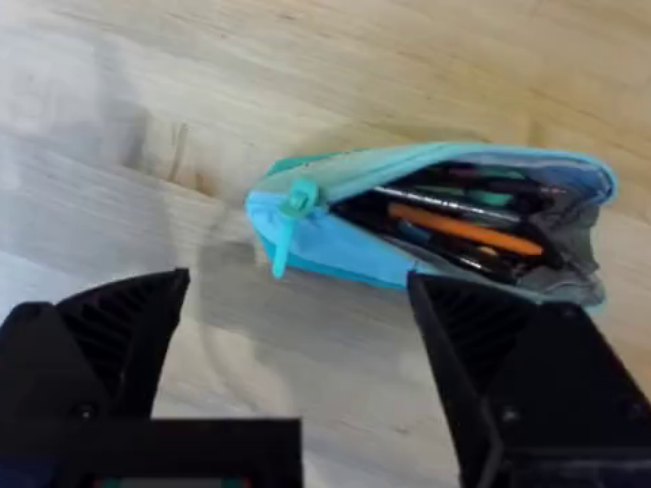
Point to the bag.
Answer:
(436,231)

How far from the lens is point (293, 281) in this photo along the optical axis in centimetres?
37.7

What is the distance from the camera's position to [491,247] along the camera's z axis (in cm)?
34.9

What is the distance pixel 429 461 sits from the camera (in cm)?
38.9

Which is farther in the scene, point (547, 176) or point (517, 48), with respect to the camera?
point (517, 48)

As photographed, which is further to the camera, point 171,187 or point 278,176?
point 171,187

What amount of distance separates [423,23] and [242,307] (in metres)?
0.253

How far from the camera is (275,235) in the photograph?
13.20 inches

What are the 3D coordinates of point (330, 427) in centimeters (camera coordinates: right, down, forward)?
(0.3, 14.1, 38.4)

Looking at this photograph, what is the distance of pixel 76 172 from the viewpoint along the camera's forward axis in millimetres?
364

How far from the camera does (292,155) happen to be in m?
0.373

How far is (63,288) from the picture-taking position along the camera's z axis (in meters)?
0.368

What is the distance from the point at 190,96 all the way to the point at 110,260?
13.9cm

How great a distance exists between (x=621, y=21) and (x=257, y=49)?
273mm

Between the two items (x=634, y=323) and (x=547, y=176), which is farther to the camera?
(x=634, y=323)

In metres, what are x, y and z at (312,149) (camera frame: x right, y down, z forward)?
(-0.010, -0.071, 0.374)

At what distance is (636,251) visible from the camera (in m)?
0.391

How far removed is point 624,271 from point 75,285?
0.417 m
